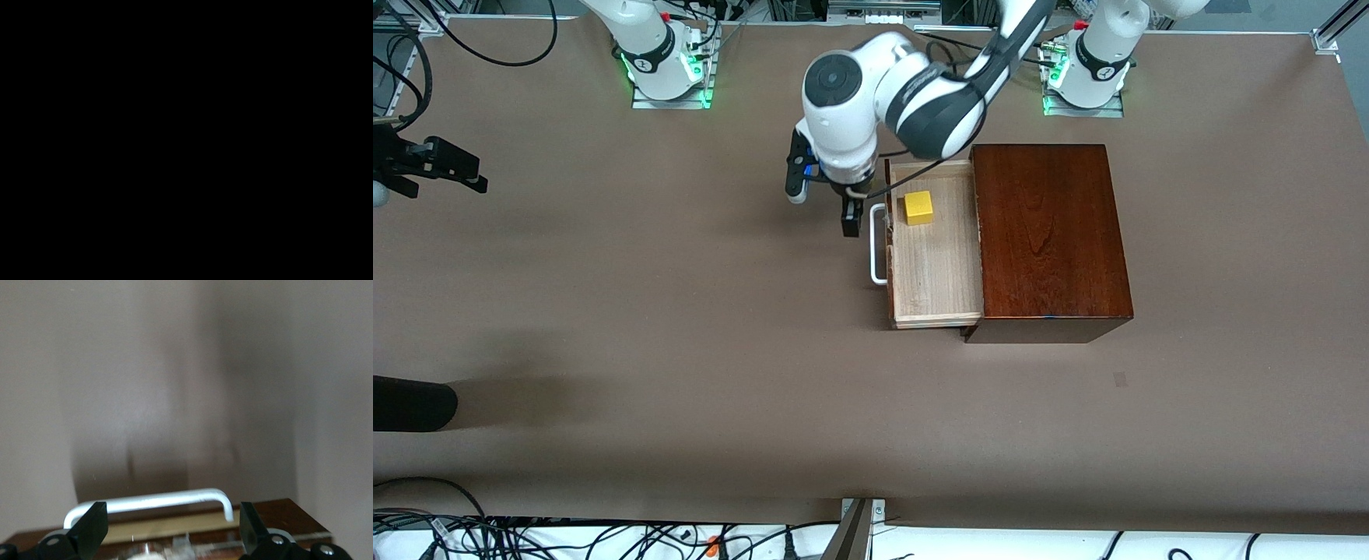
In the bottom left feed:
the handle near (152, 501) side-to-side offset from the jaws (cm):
2.8 to the left
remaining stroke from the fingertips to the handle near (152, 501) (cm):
6.6
